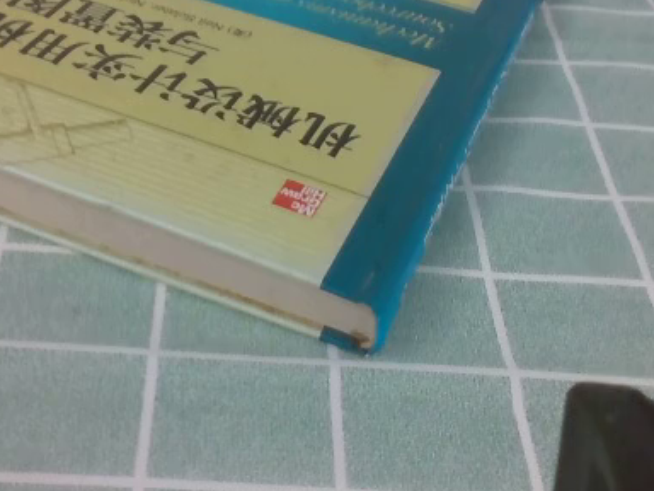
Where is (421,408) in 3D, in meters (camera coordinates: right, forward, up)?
(0.025, 0.283, -0.044)

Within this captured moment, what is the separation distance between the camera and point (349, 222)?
0.984ft

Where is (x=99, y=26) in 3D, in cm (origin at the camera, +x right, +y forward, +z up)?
(-8.1, 36.6, 7.8)

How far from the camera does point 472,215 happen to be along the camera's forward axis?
346 millimetres

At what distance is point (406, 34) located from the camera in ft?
1.248

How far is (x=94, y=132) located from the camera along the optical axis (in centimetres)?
32.1

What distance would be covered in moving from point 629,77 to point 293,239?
192mm

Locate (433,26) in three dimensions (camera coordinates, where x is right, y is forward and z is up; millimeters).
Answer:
(39, 388, 81)

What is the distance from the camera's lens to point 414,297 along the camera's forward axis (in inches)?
12.40

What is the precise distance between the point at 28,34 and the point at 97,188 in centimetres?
8.7

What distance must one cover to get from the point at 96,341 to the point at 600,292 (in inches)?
6.03

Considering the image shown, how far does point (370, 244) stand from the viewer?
294mm

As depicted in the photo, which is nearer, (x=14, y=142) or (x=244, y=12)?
(x=14, y=142)

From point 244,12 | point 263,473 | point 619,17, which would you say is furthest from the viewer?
point 619,17

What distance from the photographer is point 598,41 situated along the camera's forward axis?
439 mm

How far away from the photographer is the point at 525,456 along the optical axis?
275 mm

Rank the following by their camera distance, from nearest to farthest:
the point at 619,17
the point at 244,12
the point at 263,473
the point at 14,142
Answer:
the point at 263,473, the point at 14,142, the point at 244,12, the point at 619,17

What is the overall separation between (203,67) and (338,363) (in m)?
0.121

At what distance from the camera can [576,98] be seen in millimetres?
406

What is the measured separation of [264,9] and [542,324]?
6.27 inches

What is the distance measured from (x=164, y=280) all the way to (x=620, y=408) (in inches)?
8.29

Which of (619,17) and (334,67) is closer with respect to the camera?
(334,67)
